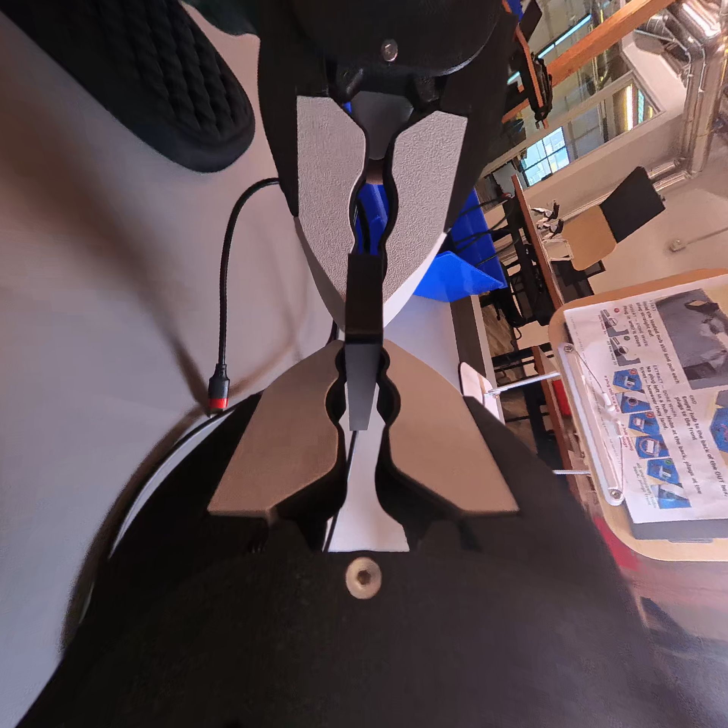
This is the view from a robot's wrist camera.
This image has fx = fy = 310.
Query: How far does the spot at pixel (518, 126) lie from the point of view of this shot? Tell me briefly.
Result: 184.5 in, roughly.
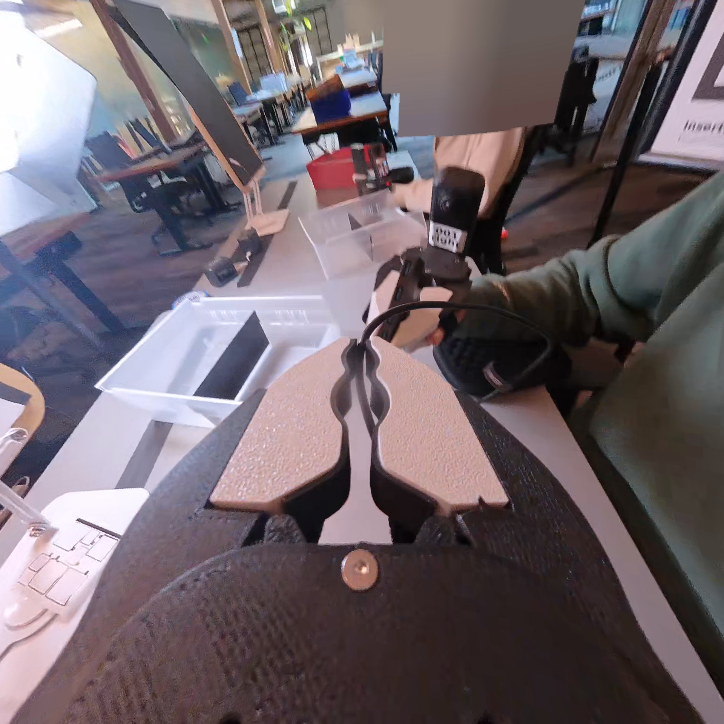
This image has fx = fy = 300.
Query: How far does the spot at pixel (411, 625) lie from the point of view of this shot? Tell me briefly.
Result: 1.7 in, roughly.
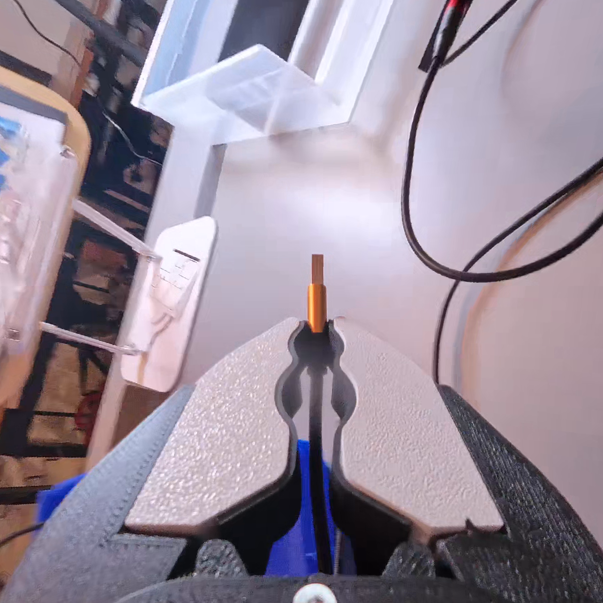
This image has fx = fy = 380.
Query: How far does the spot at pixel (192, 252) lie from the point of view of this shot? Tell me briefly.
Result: 19.6 in, roughly.
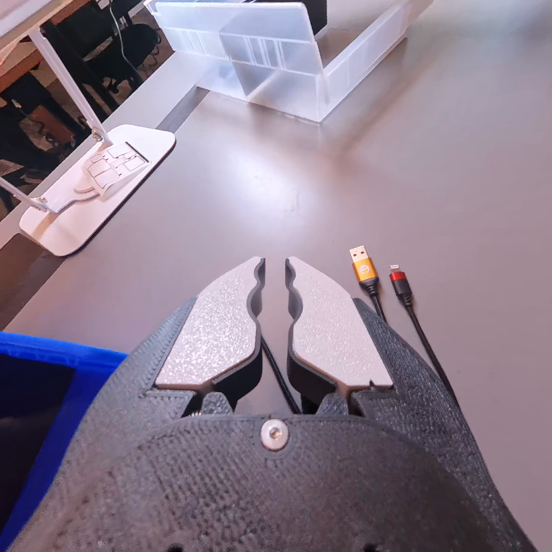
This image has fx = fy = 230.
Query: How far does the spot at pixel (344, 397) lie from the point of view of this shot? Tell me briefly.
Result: 2.5 in, roughly.
